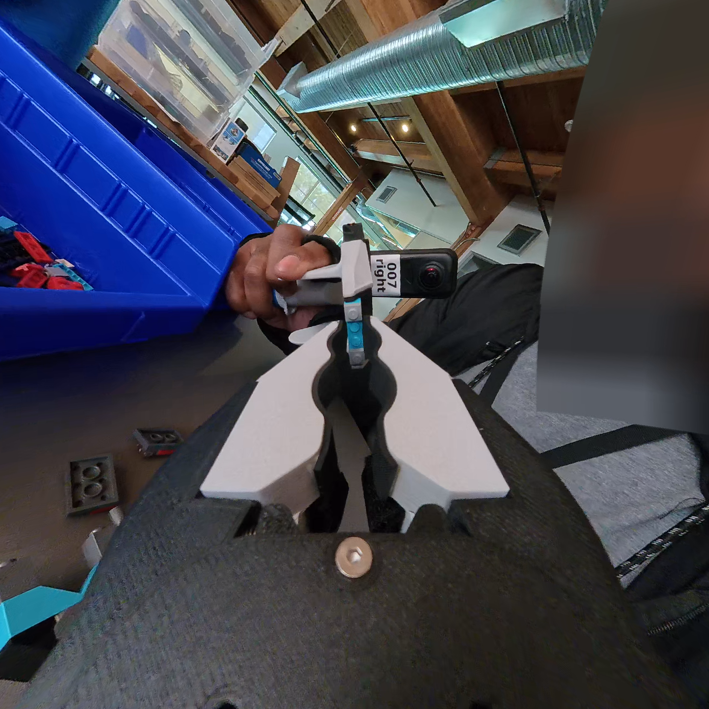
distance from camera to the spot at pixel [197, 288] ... 22.7 centimetres.
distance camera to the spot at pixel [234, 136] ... 128.4 centimetres.
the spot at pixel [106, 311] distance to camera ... 15.1 centimetres.
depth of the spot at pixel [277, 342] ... 32.9 centimetres.
